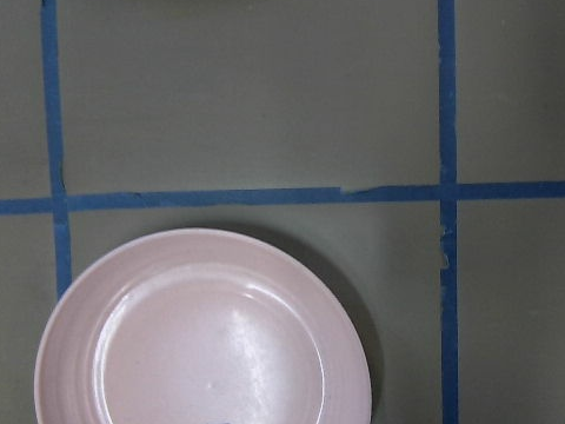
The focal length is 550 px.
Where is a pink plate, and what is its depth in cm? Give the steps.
Pixel: (191, 330)
Opposite edges: (35, 374), (367, 374)
Span in pixels = 367 − 35 = 332 px
True span ≈ 20.4 cm
Depth = focal length × true span ÷ span in pixels = 550 × 20.4 ÷ 332 = 33.8 cm
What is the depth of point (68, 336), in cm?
33.6
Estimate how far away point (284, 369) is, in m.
0.333
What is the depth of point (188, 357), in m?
0.337
